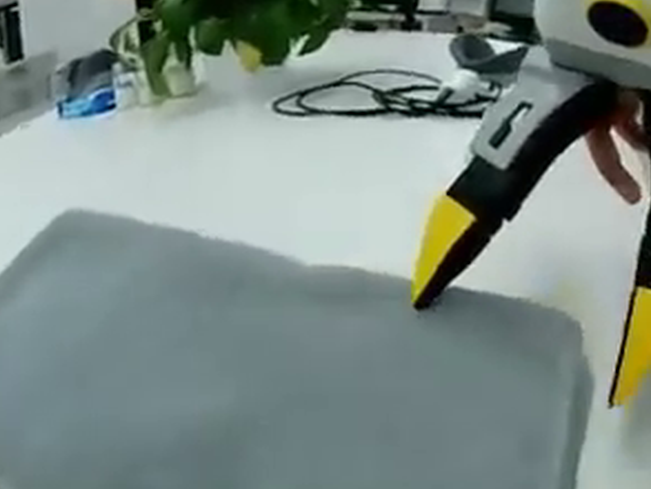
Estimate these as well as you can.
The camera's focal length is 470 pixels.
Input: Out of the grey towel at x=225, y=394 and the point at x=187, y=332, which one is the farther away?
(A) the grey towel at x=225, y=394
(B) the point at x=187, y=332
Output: (B)
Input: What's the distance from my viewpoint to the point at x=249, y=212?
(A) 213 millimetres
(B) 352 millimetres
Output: (B)
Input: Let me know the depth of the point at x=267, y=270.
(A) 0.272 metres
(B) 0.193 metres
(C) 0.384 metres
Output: (A)
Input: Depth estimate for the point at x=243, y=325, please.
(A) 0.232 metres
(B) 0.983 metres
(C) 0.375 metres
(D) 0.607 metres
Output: (A)
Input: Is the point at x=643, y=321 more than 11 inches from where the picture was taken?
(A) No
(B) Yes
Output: (A)
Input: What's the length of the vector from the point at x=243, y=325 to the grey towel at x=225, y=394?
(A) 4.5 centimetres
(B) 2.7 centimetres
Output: (A)
